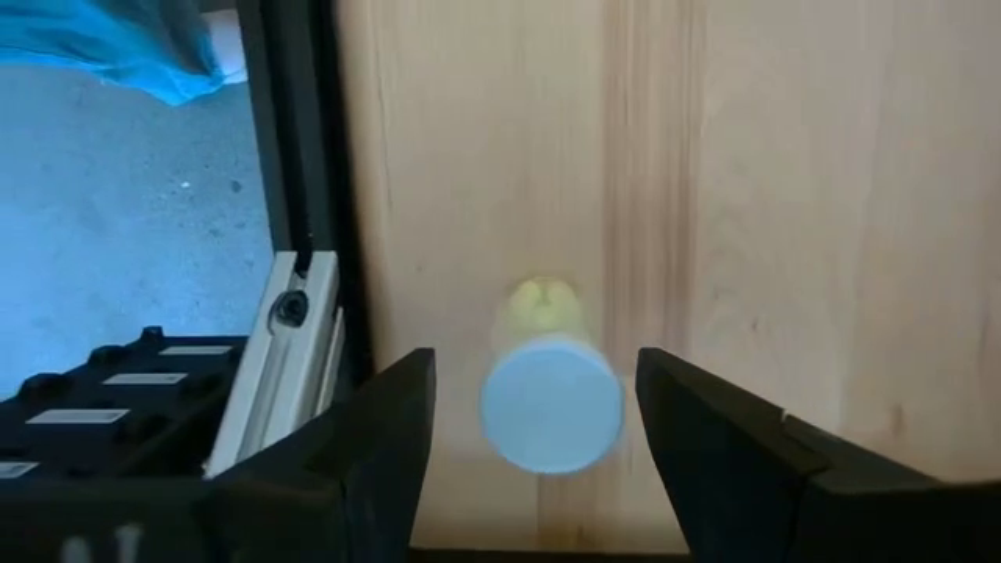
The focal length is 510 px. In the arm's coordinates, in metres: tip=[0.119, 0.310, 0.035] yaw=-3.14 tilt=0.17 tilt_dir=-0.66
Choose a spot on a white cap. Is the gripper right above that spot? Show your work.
White cap: at (551, 401)
Going straight down, the gripper lands at: (549, 359)
Gap right in the image ~ 0.001 m
Gap up in the image ~ 0.000 m
Image right, in the arm's axes = (cos(yaw), sin(yaw)) = (cos(-3.14), sin(-3.14)) = (-1.000, -0.002)
Image up, in the arm's axes = (-sin(yaw), cos(yaw)) = (0.002, -1.000)
Move = gap right * image right + gap up * image up = 0.001 * (-1.000, -0.002) + 0.000 * (0.002, -1.000) = (-0.001, 0.000) m
Target = tip + move = (0.119, 0.310) + (-0.001, 0.000) = (0.118, 0.310) m
Distance to move = sqrt((-0.001)**2 + 0.000**2) = 0.001 m
Lined up (within 0.02 m)? 0.001 < 0.02, so yes
